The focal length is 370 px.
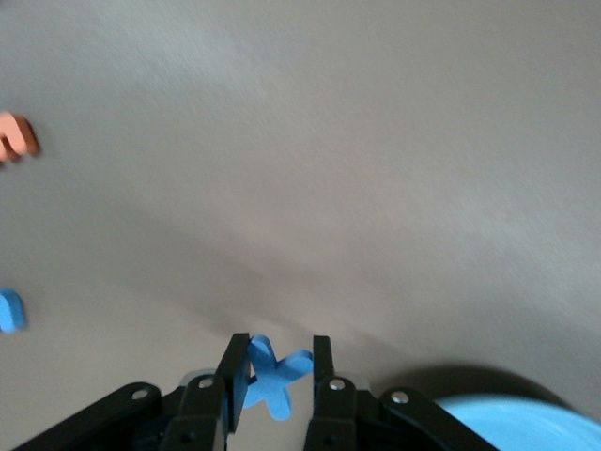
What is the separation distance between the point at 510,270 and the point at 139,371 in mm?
216

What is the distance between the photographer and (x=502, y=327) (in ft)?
0.646

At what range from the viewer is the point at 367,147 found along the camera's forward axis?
0.186 meters

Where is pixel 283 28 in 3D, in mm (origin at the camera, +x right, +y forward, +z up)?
(-10, 179, 99)

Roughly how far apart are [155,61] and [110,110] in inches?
1.38

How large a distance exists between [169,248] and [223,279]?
0.034m

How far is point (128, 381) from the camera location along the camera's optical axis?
21.4cm

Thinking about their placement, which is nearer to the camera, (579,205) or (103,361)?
(579,205)

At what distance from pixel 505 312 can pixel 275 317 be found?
12.5 centimetres

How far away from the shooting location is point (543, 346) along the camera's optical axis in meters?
0.197

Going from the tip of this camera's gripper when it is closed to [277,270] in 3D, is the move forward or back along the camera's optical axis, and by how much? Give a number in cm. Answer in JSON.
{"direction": "forward", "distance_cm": 3.4}

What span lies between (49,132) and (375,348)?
0.696 feet

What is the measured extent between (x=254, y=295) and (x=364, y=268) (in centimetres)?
6.2

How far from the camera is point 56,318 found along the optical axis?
210mm

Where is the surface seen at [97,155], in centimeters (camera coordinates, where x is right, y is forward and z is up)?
(-11.1, 19.4, 4.0)

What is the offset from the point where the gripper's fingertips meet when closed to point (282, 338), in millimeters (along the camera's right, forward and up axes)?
(-2, 40, 1)

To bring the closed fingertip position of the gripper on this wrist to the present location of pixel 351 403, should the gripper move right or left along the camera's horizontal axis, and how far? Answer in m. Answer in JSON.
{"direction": "right", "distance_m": 0.025}

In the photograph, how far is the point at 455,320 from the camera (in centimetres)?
19.8

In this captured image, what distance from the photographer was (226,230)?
197mm

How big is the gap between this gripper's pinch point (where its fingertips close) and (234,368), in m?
0.038

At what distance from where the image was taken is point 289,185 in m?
0.191

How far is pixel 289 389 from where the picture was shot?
0.687ft

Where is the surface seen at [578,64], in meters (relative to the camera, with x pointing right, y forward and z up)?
(0.133, 0.175, 0.080)

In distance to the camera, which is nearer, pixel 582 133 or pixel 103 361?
pixel 582 133
